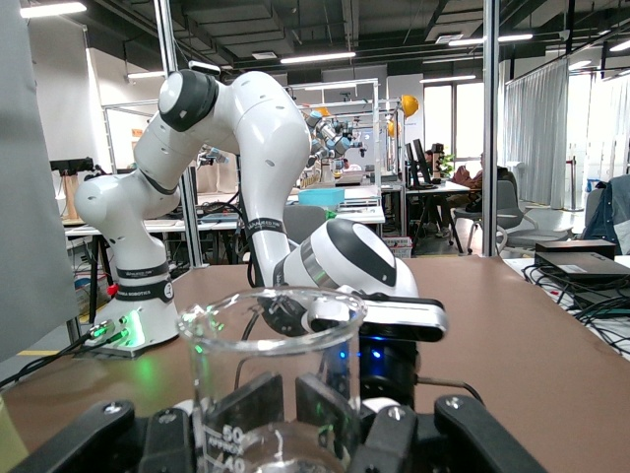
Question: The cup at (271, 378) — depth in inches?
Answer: 3.5

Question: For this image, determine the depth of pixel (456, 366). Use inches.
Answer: 28.4

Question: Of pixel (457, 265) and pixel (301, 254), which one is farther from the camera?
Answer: pixel (457, 265)

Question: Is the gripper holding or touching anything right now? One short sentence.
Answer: It seems to be holding a clear beaker between its black fingers.

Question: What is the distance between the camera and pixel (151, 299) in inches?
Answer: 34.1

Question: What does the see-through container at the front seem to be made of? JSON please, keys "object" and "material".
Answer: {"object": "see-through container", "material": "clear glass or plastic"}

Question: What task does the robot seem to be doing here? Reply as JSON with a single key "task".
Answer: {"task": "handling a clear beaker with the gripper"}

